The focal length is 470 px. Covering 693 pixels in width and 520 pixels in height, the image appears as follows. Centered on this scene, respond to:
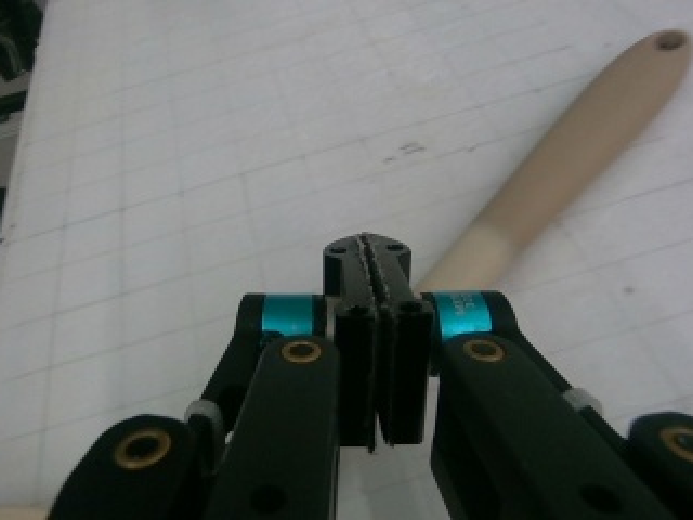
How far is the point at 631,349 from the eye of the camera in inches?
4.91

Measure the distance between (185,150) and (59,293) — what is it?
0.235 ft

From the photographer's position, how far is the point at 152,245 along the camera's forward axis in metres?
0.161

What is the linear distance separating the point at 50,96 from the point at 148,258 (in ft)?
0.416

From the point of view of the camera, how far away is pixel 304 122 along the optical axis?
18.5 centimetres

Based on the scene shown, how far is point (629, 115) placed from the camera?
15.8 centimetres

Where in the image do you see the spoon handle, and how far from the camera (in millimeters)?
[570,139], 155 millimeters

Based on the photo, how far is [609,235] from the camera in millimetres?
143

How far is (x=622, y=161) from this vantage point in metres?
0.158

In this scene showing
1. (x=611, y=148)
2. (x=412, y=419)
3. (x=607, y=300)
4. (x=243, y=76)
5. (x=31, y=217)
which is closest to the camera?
(x=412, y=419)

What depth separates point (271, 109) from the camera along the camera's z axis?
7.56 inches

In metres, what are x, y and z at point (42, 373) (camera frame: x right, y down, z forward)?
(-0.094, 0.035, 0.139)

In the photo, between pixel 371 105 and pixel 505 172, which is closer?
pixel 505 172

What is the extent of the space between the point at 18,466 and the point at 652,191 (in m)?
0.203

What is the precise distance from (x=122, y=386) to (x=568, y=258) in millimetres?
135

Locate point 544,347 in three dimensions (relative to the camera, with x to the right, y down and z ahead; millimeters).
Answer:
(52, 23, 127)

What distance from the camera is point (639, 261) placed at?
138mm

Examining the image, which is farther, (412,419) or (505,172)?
(505,172)
